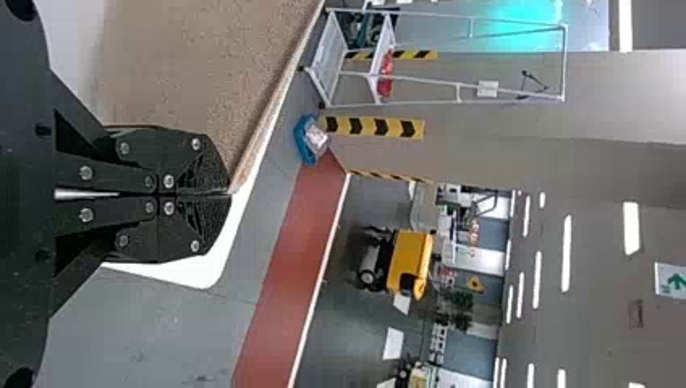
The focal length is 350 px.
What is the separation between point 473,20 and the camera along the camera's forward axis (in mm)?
2307

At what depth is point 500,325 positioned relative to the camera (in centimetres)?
1317.3

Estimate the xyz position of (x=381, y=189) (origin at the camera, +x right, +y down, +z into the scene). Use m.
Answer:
(0.434, -0.034, 4.681)

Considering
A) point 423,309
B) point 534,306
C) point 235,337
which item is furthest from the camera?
point 423,309

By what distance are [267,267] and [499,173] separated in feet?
5.787

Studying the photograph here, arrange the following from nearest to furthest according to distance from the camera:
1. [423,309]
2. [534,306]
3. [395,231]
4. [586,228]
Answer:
[395,231] → [586,228] → [534,306] → [423,309]

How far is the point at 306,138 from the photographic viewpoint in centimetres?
233.8

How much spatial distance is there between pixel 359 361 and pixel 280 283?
2.858 m

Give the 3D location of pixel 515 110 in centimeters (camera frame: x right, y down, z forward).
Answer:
(103.7, -50.9, 217.2)

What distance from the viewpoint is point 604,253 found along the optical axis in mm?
4197

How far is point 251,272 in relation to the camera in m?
2.077

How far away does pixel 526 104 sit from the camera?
85.60 inches

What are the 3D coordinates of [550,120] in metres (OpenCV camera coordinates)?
(1.210, -0.431, 2.085)

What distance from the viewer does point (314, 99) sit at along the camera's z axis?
253.7cm

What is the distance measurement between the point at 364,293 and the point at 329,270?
1.441 metres

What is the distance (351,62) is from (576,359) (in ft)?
15.825

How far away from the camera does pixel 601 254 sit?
4.266 meters

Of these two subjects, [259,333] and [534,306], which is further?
[534,306]

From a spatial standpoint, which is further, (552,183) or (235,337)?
(552,183)

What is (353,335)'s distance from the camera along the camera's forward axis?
4296 millimetres

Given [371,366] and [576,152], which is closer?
[576,152]

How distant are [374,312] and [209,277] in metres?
4.921

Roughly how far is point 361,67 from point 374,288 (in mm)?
2651
